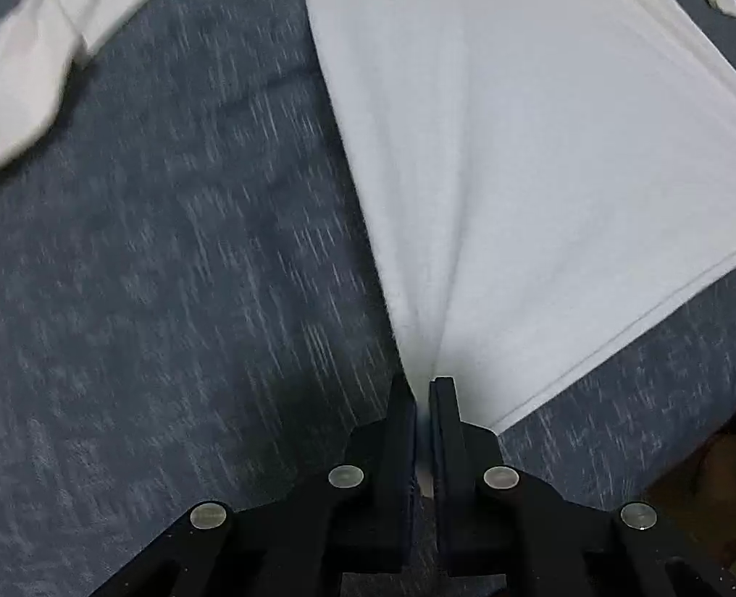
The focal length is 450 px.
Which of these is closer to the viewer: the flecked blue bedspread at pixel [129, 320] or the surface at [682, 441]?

The flecked blue bedspread at pixel [129, 320] is in front.

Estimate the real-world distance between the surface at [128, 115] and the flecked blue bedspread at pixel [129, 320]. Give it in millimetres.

Approximately 114 millimetres.

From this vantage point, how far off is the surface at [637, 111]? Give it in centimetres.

Somewhere near 24.9 centimetres.

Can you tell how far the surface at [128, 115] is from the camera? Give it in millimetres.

I'd say 205 millimetres.

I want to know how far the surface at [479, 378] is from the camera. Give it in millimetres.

The depth is 171 millimetres.

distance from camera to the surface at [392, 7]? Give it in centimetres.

Its depth is about 24.1 centimetres.

